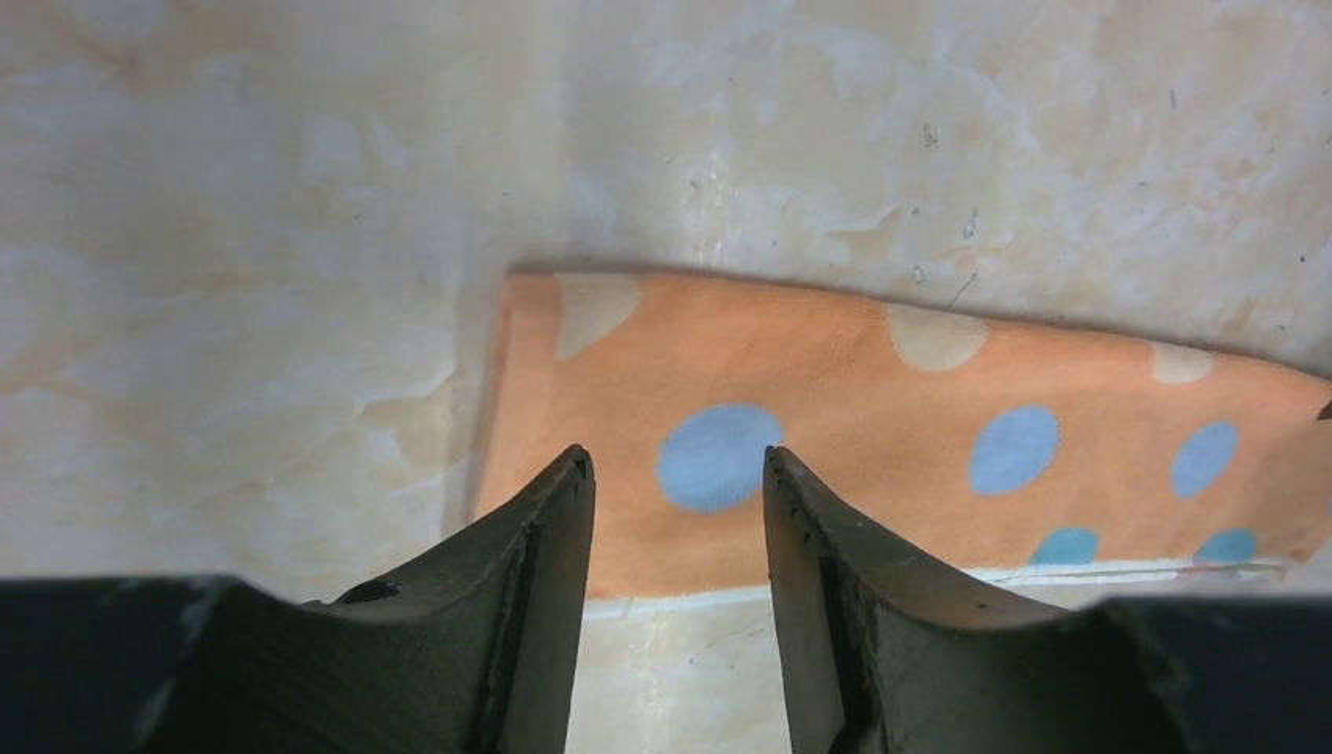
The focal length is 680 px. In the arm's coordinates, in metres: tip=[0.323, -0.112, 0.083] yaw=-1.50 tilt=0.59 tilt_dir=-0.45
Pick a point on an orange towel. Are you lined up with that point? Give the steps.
Orange towel: at (1042, 446)
Going straight down, the gripper lands at: (609, 365)
Error right in the picture ≈ 0.194 m
Error up in the picture ≈ -0.063 m
Picture right, in the arm's axes = (cos(yaw), sin(yaw)) = (cos(-1.50), sin(-1.50)) = (0.071, -0.997)
Picture up, in the arm's axes = (-sin(yaw), cos(yaw)) = (0.997, 0.071)
Move = error right * picture right + error up * picture up = 0.194 * (0.071, -0.997) + (-0.063) * (0.997, 0.071) = (-0.049, -0.198) m
Goal = tip + move = (0.323, -0.112) + (-0.049, -0.198) = (0.274, -0.310) m
Length of the move = sqrt((-0.049)^2 + (-0.198)^2) = 0.204 m
Lined up (within 0.02 m)? 0.204 >= 0.02, so no
